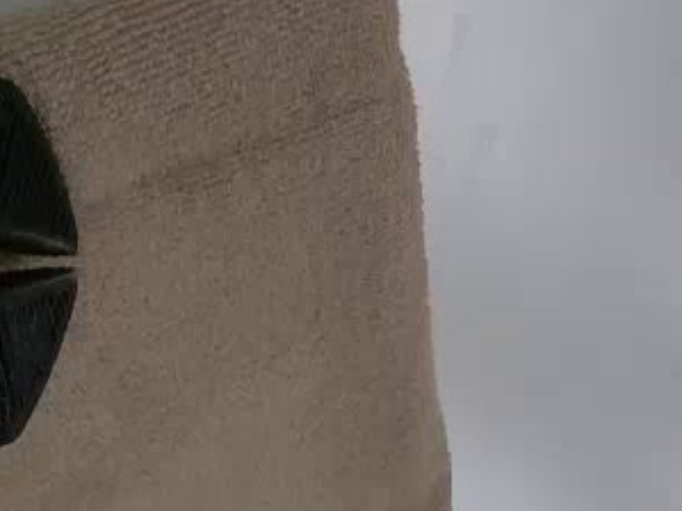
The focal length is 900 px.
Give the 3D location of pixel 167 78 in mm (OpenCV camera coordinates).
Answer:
(-39, -40, 205)

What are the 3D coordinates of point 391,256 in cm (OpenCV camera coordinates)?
(1.6, 0.0, 27.4)

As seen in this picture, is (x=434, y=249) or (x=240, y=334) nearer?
(x=240, y=334)

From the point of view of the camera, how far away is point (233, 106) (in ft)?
0.72

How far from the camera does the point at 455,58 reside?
296mm

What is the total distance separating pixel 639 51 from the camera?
35.9cm

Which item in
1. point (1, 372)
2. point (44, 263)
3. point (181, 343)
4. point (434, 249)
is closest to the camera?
point (1, 372)

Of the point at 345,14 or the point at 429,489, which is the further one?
the point at 429,489

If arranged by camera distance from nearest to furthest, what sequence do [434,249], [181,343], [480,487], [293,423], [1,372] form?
[1,372]
[181,343]
[293,423]
[434,249]
[480,487]

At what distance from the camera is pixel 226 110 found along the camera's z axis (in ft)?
0.72

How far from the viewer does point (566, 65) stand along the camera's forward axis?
33.3 centimetres

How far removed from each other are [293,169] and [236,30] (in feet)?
0.14

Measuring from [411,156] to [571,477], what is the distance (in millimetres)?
314

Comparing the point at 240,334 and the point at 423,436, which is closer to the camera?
the point at 240,334

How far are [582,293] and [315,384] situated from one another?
0.602 ft

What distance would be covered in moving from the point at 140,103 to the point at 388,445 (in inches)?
6.71

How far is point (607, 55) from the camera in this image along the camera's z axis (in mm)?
347

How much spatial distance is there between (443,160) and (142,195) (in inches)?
5.22

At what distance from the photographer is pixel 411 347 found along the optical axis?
0.30 meters

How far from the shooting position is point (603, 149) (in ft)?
1.23

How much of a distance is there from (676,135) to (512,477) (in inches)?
7.57

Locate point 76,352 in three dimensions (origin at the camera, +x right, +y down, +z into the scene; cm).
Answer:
(-6.6, 2.4, 22.5)

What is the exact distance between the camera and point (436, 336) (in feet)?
1.19
